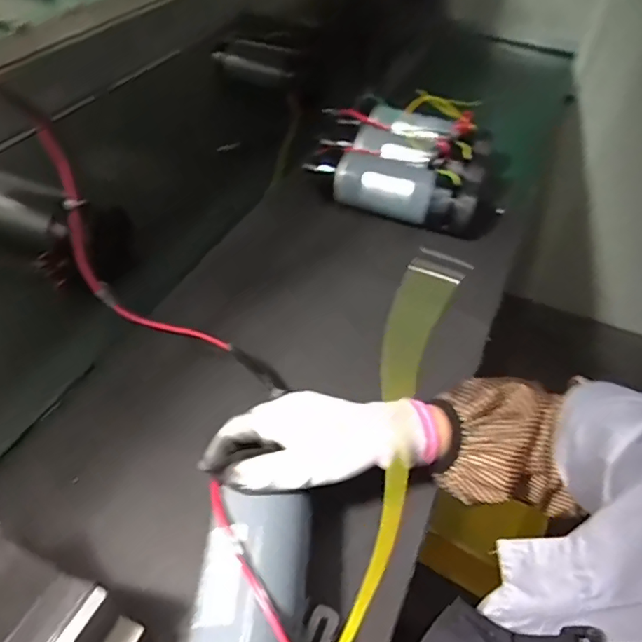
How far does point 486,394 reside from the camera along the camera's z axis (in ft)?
1.349

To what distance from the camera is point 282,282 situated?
2.613 ft

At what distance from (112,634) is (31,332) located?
12.63 inches

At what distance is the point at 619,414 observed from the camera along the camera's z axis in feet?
1.157

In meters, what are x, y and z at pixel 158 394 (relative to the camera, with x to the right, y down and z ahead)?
(-0.154, 0.070, 0.496)

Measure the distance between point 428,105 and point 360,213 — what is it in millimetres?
272

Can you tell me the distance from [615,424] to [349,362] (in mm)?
472

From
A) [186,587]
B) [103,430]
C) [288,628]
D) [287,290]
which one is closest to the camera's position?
[288,628]

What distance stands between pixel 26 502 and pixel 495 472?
367mm

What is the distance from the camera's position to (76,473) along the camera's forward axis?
1.451ft

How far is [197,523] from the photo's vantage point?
417mm

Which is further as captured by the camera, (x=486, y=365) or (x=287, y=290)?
(x=486, y=365)

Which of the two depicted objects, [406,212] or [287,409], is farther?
[406,212]

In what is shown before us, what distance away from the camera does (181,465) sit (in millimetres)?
451

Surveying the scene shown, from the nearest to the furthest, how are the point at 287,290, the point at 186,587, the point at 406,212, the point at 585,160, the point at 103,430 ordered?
the point at 186,587, the point at 103,430, the point at 406,212, the point at 287,290, the point at 585,160

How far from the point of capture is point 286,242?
769 millimetres

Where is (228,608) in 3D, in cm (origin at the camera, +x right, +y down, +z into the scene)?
(-5.6, 17.5, 31.9)

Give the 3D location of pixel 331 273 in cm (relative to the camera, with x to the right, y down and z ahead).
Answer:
(1.6, -6.8, 75.4)

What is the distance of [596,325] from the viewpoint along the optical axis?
1452 mm

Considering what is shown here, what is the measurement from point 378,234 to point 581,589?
0.502 m

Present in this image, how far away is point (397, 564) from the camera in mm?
430

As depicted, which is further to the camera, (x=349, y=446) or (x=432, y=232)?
(x=432, y=232)

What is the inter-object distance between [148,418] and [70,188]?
219 mm
